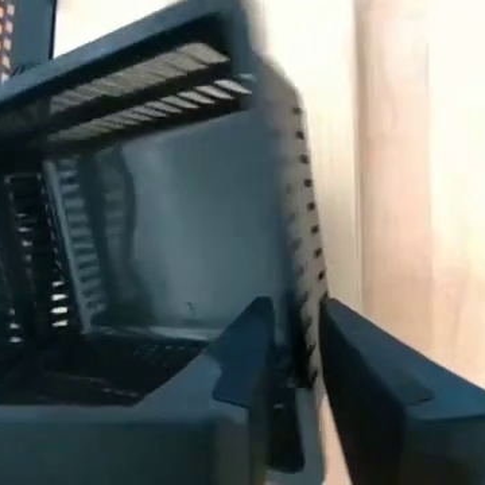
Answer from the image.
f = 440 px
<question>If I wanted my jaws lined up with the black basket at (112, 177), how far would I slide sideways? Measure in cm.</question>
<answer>Best guess: 7.3 centimetres to the left.</answer>
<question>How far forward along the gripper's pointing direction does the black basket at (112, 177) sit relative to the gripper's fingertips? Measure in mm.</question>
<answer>Approx. 93 millimetres.</answer>
